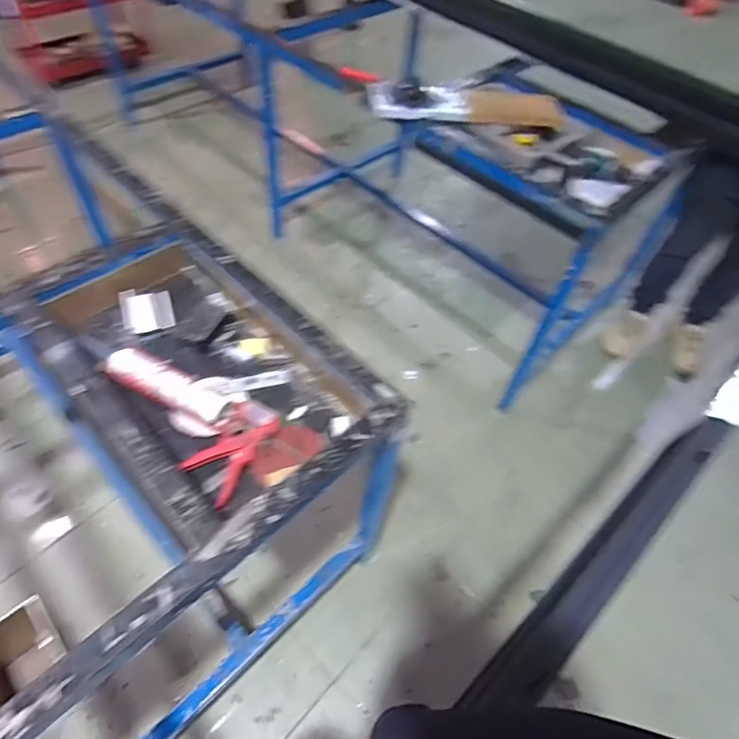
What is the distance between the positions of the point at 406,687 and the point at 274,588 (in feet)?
1.395

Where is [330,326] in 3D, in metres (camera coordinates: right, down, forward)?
(-0.170, -0.187, 2.218)

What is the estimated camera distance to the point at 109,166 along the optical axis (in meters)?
1.185

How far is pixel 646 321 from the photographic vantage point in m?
2.032

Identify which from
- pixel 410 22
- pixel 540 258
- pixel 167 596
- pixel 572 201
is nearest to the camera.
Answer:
pixel 167 596

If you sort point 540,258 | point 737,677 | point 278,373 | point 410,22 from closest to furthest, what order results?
point 278,373, point 737,677, point 540,258, point 410,22

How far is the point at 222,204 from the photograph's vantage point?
241.3 cm

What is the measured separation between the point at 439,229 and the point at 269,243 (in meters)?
0.751

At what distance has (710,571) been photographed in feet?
4.821

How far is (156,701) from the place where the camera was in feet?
4.116

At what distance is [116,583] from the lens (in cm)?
141.7

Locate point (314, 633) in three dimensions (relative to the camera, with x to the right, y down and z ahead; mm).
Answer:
(-143, 686, 1327)

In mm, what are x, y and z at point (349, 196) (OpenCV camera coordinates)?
(-90, -788, 2328)

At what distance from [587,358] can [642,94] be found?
0.970 meters

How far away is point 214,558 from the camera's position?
25.90 inches

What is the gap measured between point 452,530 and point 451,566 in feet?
0.327

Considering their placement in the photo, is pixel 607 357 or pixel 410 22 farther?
pixel 410 22

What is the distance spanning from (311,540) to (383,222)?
54.83 inches

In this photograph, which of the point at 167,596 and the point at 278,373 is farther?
the point at 278,373

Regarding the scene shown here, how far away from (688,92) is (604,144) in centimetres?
36.0

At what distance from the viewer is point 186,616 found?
120.2 cm

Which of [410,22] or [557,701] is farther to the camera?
[410,22]

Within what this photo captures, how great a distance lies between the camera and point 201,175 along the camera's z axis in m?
2.404
